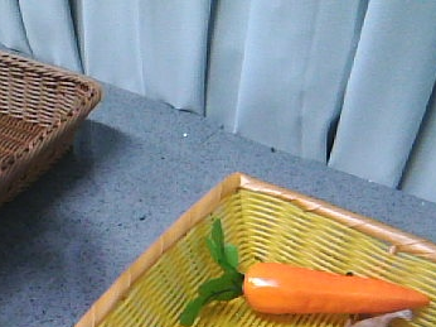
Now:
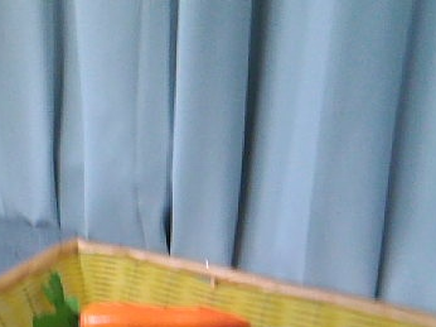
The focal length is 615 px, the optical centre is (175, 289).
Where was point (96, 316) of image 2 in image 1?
[262, 279]
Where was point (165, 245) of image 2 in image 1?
[324, 157]
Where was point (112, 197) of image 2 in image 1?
[272, 98]
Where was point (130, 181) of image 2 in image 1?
[296, 84]
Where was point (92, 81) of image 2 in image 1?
out of view
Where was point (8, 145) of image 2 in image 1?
[156, 21]
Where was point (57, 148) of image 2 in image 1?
[211, 27]
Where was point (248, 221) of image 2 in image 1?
[428, 139]
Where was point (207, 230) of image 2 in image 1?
[377, 147]
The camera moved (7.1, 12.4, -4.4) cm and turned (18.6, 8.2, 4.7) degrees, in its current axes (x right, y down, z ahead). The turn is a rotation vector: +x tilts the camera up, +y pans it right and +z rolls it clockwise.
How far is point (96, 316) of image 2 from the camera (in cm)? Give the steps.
In image 1: (262, 279)
Lens distortion: small
Corrected for the turn = (262, 279) rotated by (-18.6, -8.2, -4.7) degrees = (182, 480)
Parallax in y = 480 − 316 = 164 px
Pixels from centre = 480 − 289 = 191 px
Depth = (focal length × move down − pixels from centre × move ahead) / parallax = (615 × 12.4 − 191 × (-4.4)) / 164 = (7626 − (-840.4)) / 164 = 8466.4 / 164 = 51.6 cm
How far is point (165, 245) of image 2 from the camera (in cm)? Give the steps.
In image 1: (324, 157)
Lens distortion: small
Corrected for the turn = (324, 157) rotated by (-18.6, -8.2, -4.7) degrees = (228, 352)
Parallax in y = 352 − 245 = 107 px
Pixels from centre = 352 − 289 = 63 px
Depth = (focal length × move down − pixels from centre × move ahead) / parallax = (615 × 12.4 − 63 × (-4.4)) / 107 = (7626 − (-277.2)) / 107 = 7903.2 / 107 = 73.9 cm
